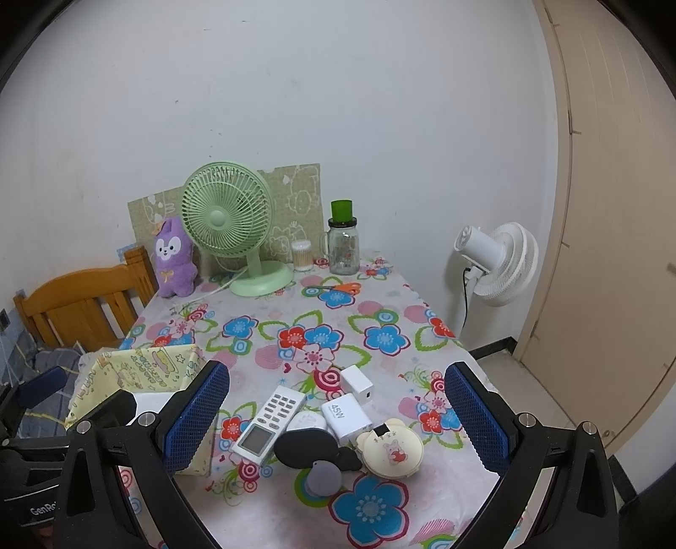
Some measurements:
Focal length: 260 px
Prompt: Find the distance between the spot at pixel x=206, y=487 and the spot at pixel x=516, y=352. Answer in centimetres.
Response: 155.9

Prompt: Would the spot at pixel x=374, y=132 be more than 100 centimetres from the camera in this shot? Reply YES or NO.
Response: NO

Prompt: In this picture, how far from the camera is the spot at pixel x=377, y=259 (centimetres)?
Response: 74.2

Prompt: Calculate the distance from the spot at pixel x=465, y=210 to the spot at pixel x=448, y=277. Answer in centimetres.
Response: 26.4

